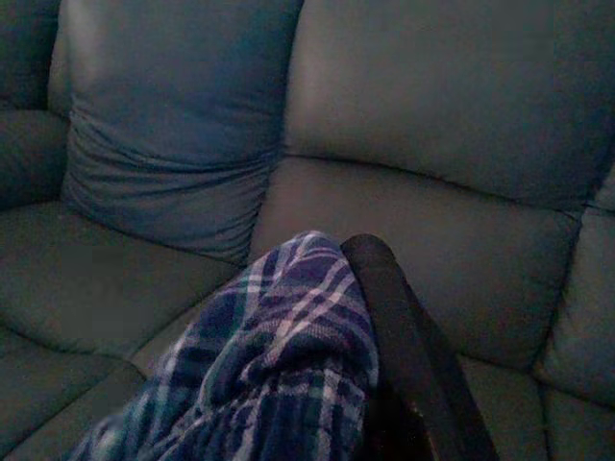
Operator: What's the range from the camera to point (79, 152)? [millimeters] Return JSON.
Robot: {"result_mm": 839}
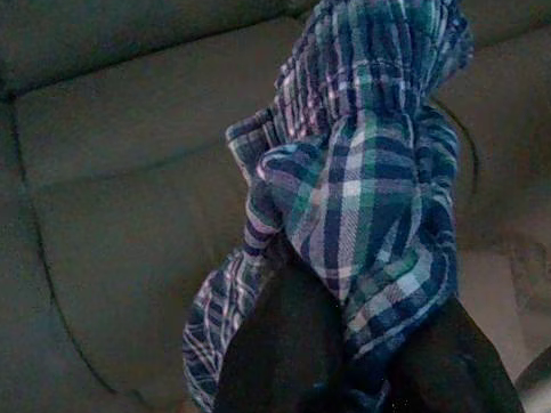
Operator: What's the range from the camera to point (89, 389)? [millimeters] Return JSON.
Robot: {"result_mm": 510}
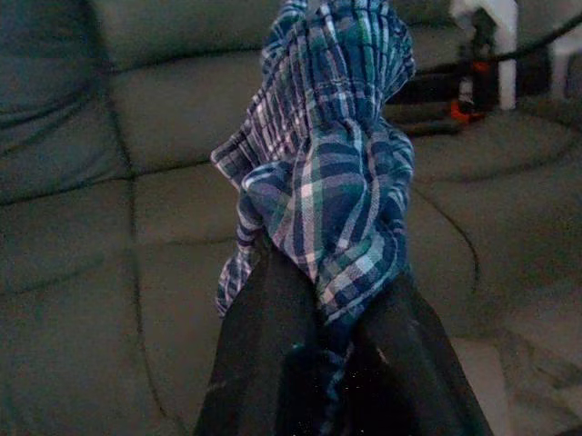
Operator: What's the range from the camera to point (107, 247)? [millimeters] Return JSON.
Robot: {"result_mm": 626}
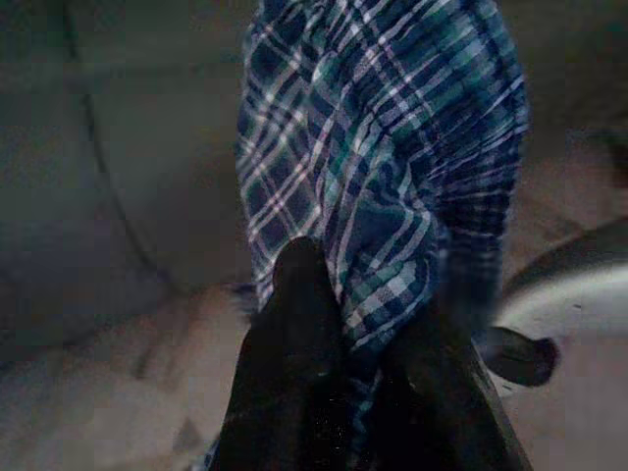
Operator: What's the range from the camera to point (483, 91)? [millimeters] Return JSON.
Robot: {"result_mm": 85}
